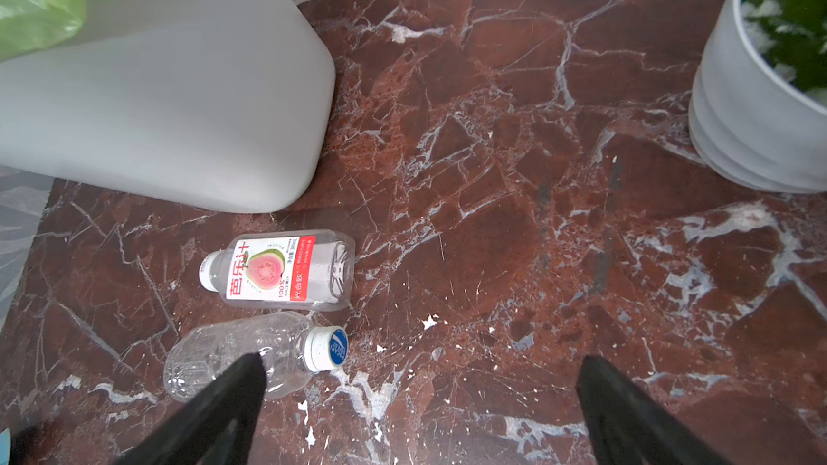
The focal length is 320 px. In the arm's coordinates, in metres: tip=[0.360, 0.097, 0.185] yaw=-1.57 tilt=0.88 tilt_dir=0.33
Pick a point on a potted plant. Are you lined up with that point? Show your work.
Potted plant: pixel (763, 96)
Where the gripper would land if lowered vertically: (497, 332)
Error right in the picture ≈ 0.141 m
Error up in the picture ≈ 0.099 m
Picture right, in the arm's axes = (cos(yaw), sin(yaw)) = (cos(-1.57), sin(-1.57)) = (0.001, -1.000)
Picture up, in the arm's axes = (-sin(yaw), cos(yaw)) = (1.000, 0.001)
Move = error right × picture right + error up × picture up = 0.141 × (0.001, -1.000) + 0.099 × (1.000, 0.001) = (0.099, -0.141) m
New position = tip + move = (0.360, 0.097) + (0.099, -0.141) = (0.459, -0.044) m
Length of the move = √(0.099² + (-0.141)²) = 0.172 m
Lined up (within 0.02 m)? 0.172 ≥ 0.02, so no
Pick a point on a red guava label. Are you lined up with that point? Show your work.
Red guava label: pixel (278, 268)
Where the gripper would land if lowered vertically: (497, 332)
Error right in the picture ≈ -0.177 m
Error up in the picture ≈ 0.049 m
Picture right, in the arm's axes = (cos(yaw), sin(yaw)) = (cos(-1.57), sin(-1.57)) = (0.001, -1.000)
Picture up, in the arm's axes = (-sin(yaw), cos(yaw)) = (1.000, 0.001)
Move = error right × picture right + error up × picture up = -0.177 × (0.001, -1.000) + 0.049 × (1.000, 0.001) = (0.049, 0.177) m
New position = tip + move = (0.360, 0.097) + (0.049, 0.177) = (0.409, 0.274) m
Length of the move = √(0.049² + 0.177²) = 0.184 m
Lined up (within 0.02 m)? 0.184 ≥ 0.02, so no
